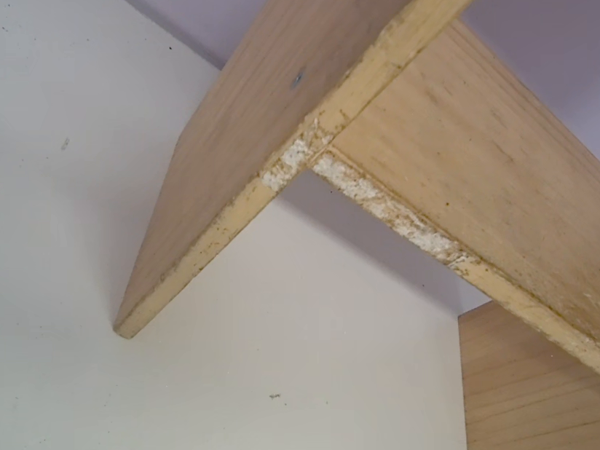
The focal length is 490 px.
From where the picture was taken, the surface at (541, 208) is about 12.8 in away.
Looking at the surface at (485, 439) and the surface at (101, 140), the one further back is the surface at (485, 439).
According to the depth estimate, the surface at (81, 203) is 14.5 in from the camera.
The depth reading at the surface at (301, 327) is 17.7 in.
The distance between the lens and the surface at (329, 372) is 17.4 in.
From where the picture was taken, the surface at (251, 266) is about 17.6 in away.
